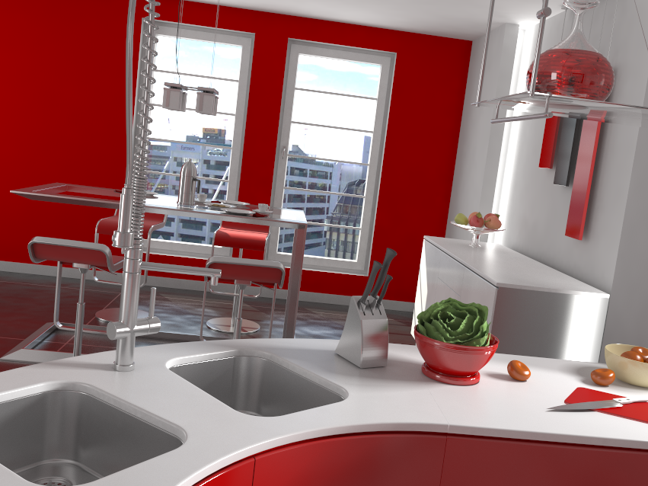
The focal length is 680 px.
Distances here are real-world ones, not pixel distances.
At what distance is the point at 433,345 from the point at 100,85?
16.9 ft

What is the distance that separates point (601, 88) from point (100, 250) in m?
2.49

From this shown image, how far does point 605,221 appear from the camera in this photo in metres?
3.76

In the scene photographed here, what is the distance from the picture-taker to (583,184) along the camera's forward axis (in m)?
3.94

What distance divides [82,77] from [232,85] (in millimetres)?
1318

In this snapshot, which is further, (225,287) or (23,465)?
(225,287)

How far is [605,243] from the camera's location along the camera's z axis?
3733mm

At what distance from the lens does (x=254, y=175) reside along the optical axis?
20.5ft

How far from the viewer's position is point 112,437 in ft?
4.73

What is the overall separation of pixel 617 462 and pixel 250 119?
16.7ft

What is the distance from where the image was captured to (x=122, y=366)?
1.59 m

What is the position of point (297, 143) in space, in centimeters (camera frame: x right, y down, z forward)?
(-25, -94, 635)

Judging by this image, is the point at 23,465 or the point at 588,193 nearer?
the point at 23,465

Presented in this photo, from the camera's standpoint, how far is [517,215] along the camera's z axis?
515 centimetres

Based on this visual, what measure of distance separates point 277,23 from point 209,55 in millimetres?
694

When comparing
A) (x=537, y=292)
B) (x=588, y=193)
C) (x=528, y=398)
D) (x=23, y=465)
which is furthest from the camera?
(x=588, y=193)

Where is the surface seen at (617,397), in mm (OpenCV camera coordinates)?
(787, 414, 1801)

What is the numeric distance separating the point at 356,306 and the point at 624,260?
1841 mm

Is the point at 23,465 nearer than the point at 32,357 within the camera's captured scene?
Yes

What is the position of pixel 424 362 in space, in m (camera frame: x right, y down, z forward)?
(0.29, 0.34, 1.93)

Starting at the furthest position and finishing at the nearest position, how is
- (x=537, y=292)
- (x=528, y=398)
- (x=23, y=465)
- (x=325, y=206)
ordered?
(x=325, y=206), (x=537, y=292), (x=528, y=398), (x=23, y=465)

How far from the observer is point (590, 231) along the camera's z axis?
393 cm

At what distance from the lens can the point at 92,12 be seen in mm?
5960
